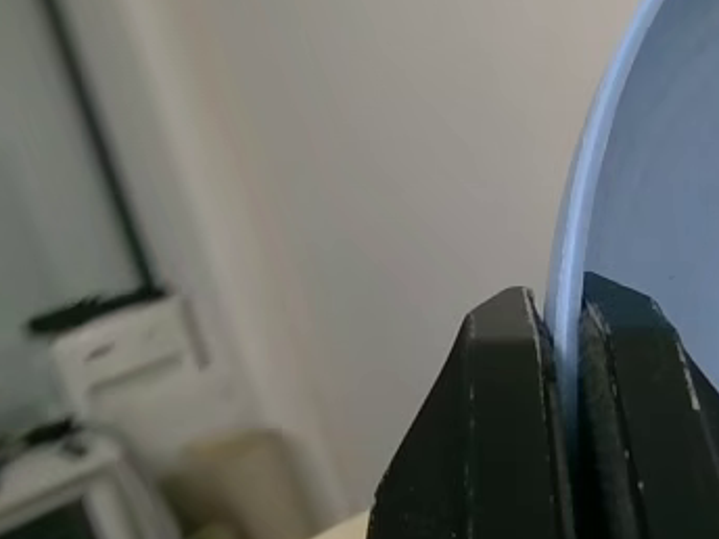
the point at (467, 443) depth estimate: 6.6 centimetres.
the point at (423, 471) depth value: 6.7 centimetres.
3D dist the point at (423, 471) to the point at (467, 443): 0.4 centimetres.
the point at (546, 462) z-depth: 6.3 centimetres.
more distant: the point at (483, 410) or the point at (625, 109): The point at (625, 109).
depth at the point at (669, 151): 11.7 centimetres.
